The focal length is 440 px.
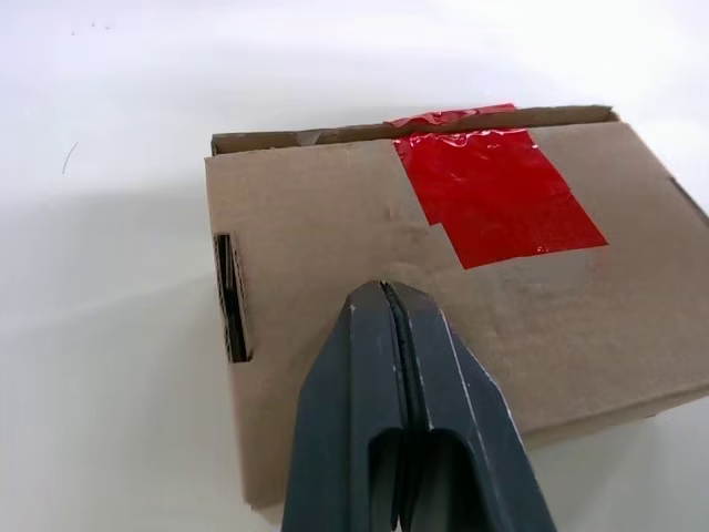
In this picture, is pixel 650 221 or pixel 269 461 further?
pixel 650 221

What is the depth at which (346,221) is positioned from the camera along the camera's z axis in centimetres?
11.2

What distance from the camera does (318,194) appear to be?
116 mm

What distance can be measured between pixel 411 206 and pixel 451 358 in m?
0.059

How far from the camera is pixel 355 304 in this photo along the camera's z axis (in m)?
0.080

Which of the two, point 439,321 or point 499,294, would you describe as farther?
point 499,294

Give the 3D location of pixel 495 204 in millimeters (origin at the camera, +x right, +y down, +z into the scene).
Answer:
(39, -17, 120)

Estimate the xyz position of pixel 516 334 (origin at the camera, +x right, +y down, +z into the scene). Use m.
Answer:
(0.037, 0.015, 0.100)

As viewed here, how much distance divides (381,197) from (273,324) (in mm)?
45

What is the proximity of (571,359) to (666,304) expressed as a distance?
3.3 centimetres

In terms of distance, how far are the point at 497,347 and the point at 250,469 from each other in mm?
58

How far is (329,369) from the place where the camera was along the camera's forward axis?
6.6 cm

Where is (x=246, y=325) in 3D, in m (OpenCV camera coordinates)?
(-0.024, 0.013, 0.097)

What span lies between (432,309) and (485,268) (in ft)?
0.118

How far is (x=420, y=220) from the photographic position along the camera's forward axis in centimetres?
11.5

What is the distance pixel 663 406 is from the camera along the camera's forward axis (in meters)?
0.095

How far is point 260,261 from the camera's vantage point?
105 mm

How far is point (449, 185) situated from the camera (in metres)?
0.122

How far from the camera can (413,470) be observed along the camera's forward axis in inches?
2.42

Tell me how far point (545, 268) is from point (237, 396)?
0.079 m
